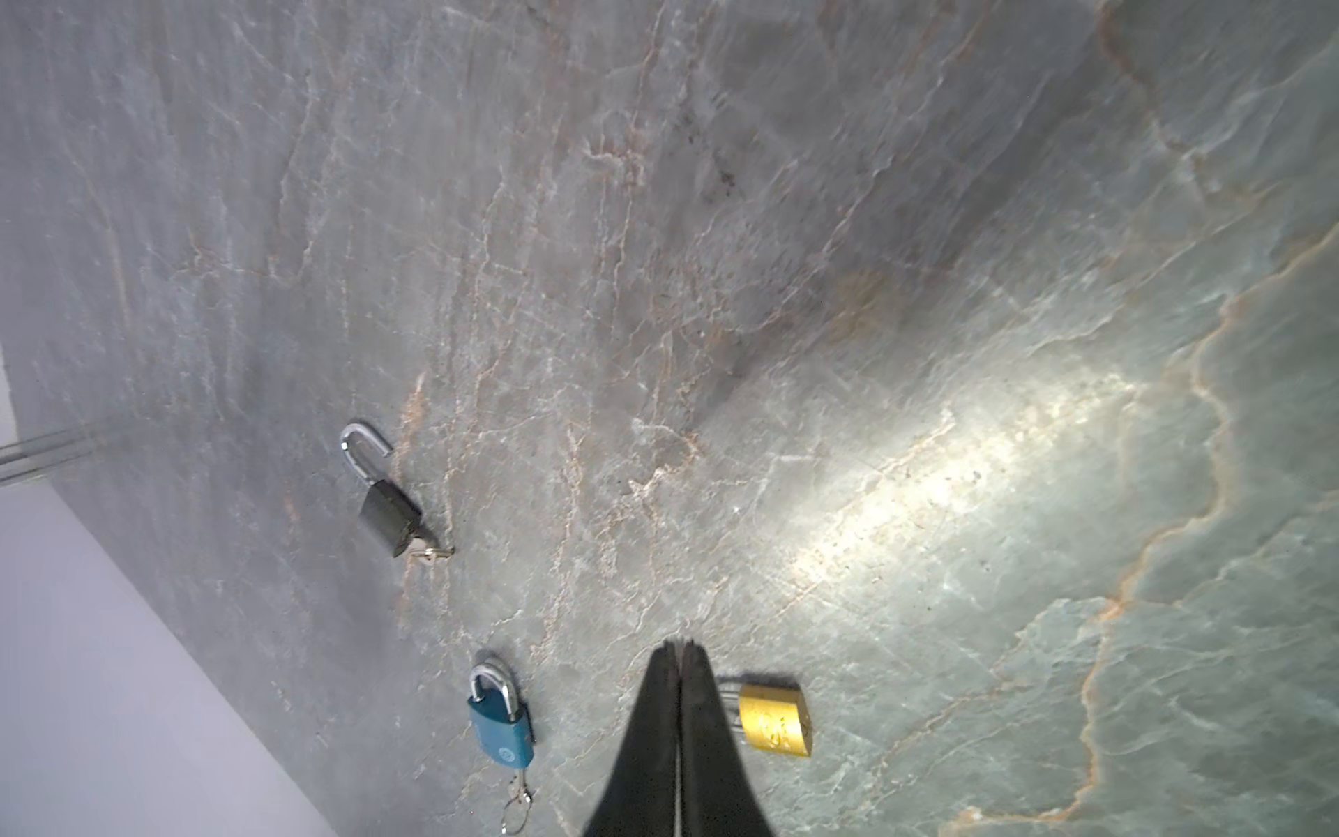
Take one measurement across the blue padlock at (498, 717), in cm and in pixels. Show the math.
Real span ≈ 3.3 cm
Endpoints: (473, 726), (525, 708)
Span in pixels = √((525 - 473)² + (726 - 708)²) = 55 px
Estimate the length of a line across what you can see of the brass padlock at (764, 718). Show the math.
Real span ≈ 2.5 cm
Endpoints: (761, 750), (768, 686)
Span in pixels = √((768 - 761)² + (750 - 686)²) = 64 px
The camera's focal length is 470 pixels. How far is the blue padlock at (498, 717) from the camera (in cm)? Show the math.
Distance = focal length × real span / span in pixels = 470 × 3.3 / 55 = 28.2 cm
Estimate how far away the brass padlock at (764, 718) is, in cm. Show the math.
Distance = focal length × real span / span in pixels = 470 × 2.5 / 64 = 18.4 cm
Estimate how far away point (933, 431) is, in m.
0.14
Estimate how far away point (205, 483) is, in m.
0.35
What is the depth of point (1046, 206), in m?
0.11
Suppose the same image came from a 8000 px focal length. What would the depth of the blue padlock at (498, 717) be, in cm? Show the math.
Distance = focal length × real span / span in pixels = 8000 × 3.3 / 55 = 480.0 cm
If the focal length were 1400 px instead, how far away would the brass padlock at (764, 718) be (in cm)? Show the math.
Distance = focal length × real span / span in pixels = 1400 × 2.5 / 64 = 54.7 cm
